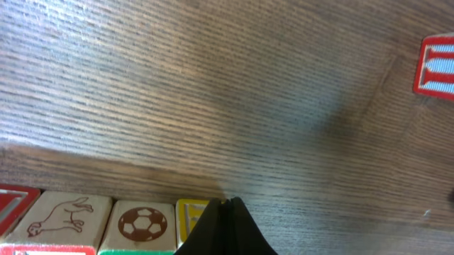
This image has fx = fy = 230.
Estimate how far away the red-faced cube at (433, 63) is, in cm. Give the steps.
True size: about 3.0 cm
Edge pixels: (433, 36), (433, 95)
Size in pixels = 95 - 36 = 59 px
Depth = focal length * true size / size in pixels = 230 * 3.0 / 59 = 11.7 cm
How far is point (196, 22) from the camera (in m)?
0.094
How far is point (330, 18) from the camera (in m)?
0.105
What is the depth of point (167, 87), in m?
0.100
